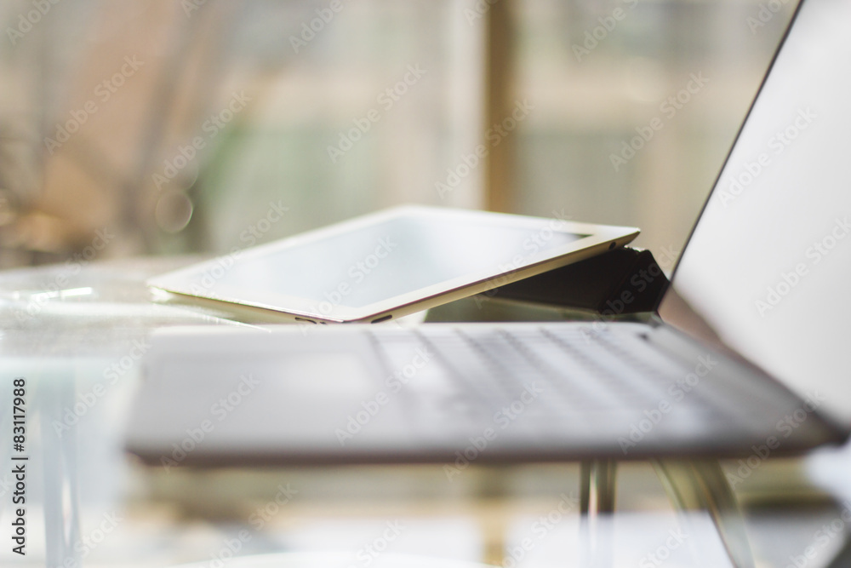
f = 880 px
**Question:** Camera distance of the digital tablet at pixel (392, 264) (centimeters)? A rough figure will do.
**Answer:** Maybe 47 centimeters.

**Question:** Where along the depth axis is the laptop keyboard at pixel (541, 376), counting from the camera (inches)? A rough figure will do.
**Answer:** That's 13 inches.

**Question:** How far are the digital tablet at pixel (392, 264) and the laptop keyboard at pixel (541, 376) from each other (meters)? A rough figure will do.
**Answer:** Somewhere around 0.17 meters.

